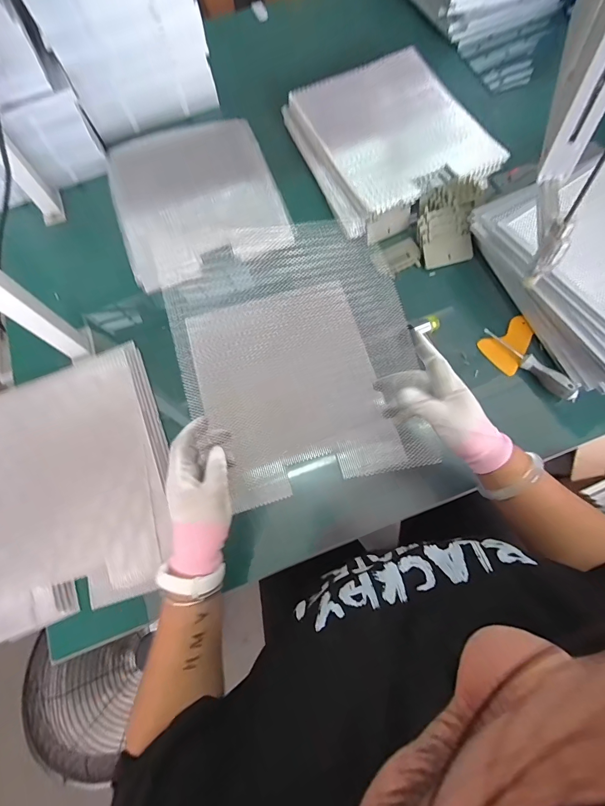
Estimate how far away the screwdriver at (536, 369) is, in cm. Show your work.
Edge pixels: (484, 332), (577, 394)
Actual span parallel to the image plane ≈ 17.4 cm
Span in the image = sqrt((577 - 484)^2 + (394 - 332)^2) = 112 px
Focal length ≈ 350 px
Distance = focal length * actual span / span in the image = 350 * 17.4 / 112 = 54.4 cm
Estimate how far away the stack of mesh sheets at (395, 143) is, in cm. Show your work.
Edge pixels: (331, 211), (481, 126)
Actual span parallel to the image plane ≈ 33.1 cm
Span in the image = sqrt((481 - 331)^2 + (211 - 126)^2) = 172 px
Distance = focal length * actual span / span in the image = 350 * 33.1 / 172 = 67.4 cm
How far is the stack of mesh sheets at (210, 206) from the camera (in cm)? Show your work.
Edge pixels: (119, 226), (271, 171)
Actual span parallel to the image plane ≈ 30.0 cm
Span in the image = sqrt((271 - 119)^2 + (226 - 171)^2) = 162 px
Distance = focal length * actual span / span in the image = 350 * 30.0 / 162 = 64.8 cm
